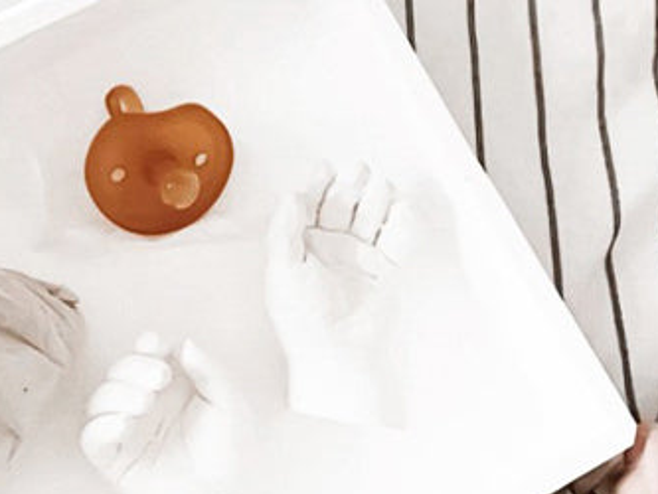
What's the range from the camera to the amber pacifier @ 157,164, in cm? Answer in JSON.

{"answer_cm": 76.9}

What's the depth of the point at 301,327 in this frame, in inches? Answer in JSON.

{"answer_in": 29.8}

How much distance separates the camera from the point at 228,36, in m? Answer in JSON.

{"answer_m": 0.797}

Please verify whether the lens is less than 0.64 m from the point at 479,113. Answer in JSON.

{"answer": false}

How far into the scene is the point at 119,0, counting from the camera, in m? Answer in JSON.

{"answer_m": 0.777}

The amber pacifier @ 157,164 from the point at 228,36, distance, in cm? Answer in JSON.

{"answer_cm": 5.5}

